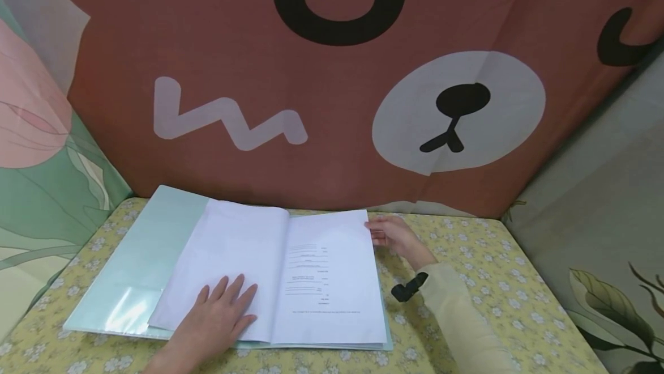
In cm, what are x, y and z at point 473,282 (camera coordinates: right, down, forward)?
(30.3, 22.8, 58.4)

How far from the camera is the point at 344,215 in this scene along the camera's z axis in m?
0.62

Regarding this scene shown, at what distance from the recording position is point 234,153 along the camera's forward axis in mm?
538

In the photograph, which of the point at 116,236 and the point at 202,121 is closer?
the point at 202,121

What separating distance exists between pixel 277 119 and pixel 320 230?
0.910ft

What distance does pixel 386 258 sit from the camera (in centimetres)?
60.9

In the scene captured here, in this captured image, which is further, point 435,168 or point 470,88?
point 435,168

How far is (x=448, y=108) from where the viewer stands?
20.89 inches

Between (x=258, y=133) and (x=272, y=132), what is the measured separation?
0.084 ft

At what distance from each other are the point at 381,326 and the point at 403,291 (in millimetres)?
75

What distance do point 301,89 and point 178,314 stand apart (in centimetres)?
46.1

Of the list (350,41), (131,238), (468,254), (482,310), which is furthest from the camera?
(468,254)

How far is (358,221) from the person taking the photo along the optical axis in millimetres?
602

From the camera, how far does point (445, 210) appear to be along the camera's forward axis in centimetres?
73.5

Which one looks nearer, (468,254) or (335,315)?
(335,315)

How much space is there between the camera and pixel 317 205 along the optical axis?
68.5 centimetres

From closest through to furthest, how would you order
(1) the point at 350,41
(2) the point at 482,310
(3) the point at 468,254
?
(1) the point at 350,41, (2) the point at 482,310, (3) the point at 468,254

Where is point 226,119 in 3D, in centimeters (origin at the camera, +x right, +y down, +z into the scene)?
(-19.7, -14.0, 49.3)

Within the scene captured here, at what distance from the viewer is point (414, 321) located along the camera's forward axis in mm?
503

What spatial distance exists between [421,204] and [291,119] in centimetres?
41.6

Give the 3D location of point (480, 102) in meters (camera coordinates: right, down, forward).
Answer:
(0.285, -0.181, 0.535)

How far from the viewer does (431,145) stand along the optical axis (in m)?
0.58

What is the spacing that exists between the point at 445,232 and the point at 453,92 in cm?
37.7
